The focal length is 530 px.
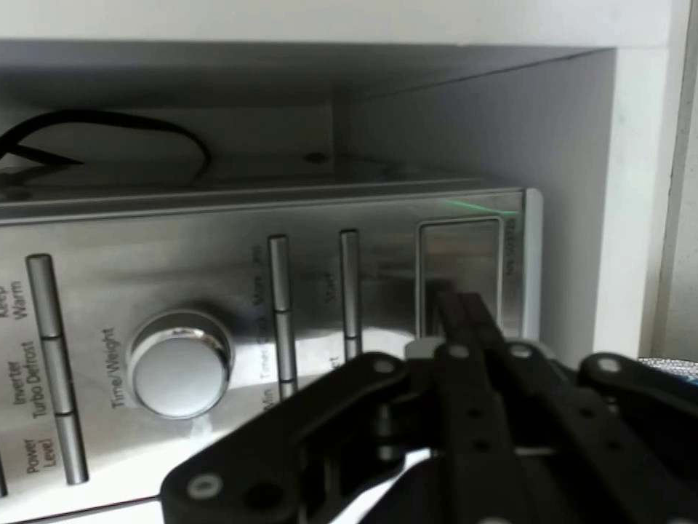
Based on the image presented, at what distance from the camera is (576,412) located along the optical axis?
95 mm

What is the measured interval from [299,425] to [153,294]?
0.233 feet

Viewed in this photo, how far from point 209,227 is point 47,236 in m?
0.04

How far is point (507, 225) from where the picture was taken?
176mm

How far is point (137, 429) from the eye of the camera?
0.516ft

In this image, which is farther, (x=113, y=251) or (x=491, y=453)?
(x=113, y=251)

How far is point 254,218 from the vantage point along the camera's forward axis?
151mm

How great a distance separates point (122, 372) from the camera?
0.15 m

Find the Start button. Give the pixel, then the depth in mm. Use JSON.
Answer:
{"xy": [350, 283], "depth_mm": 163}

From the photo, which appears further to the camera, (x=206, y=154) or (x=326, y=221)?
(x=206, y=154)

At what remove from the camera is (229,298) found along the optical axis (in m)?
0.15

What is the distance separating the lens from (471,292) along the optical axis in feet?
0.53

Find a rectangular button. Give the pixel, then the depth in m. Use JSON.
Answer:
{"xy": [462, 251], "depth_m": 0.174}

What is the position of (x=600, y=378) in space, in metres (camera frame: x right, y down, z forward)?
(0.054, 0.025, 0.113)

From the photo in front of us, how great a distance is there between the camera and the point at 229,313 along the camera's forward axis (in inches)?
6.13

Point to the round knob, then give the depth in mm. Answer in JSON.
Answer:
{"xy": [179, 375], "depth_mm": 143}

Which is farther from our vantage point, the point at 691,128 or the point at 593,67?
the point at 691,128

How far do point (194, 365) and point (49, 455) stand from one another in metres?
0.05

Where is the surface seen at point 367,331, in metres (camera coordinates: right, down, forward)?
(0.006, 0.022, 0.171)

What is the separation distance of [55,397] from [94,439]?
0.02 m
